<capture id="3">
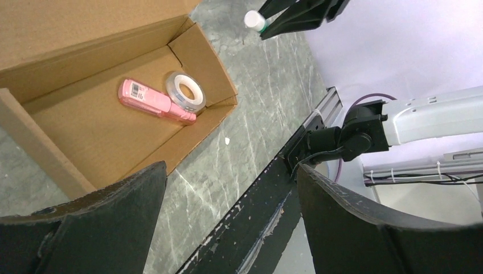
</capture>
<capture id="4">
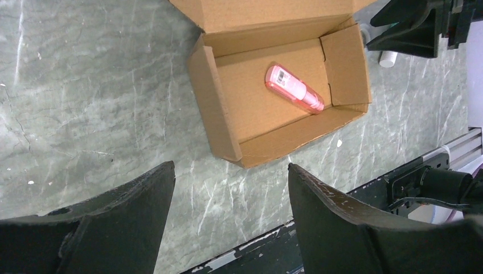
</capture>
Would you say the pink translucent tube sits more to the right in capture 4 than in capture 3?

yes

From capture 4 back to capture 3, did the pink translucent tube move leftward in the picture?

yes

